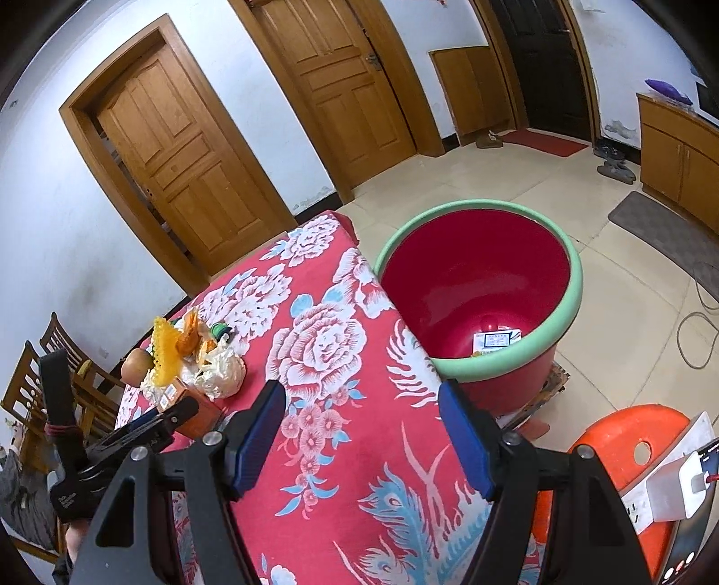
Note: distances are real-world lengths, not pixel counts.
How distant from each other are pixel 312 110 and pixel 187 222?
127.7cm

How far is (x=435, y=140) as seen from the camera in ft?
6.065

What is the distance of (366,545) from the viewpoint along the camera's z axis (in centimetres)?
12.8

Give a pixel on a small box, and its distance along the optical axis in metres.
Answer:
(497, 339), 0.440 metres

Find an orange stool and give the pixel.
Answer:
[629, 450]

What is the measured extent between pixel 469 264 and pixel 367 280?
0.188m

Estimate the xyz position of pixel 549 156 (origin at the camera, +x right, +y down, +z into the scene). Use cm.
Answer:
(132.8, -110.1, 136.9)

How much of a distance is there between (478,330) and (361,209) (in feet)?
4.836

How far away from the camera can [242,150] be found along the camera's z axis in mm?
1415

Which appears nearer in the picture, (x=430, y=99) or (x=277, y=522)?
(x=277, y=522)

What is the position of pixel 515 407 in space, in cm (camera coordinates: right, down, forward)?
(23.5, 14.4, 35.4)

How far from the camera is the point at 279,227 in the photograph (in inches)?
78.50

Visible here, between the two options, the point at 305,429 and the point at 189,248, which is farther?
the point at 189,248

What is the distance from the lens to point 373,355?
0.229 m

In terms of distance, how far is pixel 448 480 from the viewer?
0.140 metres

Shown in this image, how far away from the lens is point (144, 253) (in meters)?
1.460

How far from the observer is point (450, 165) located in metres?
1.739

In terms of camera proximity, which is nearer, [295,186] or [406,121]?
[295,186]

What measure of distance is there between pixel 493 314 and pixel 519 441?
1.433 ft
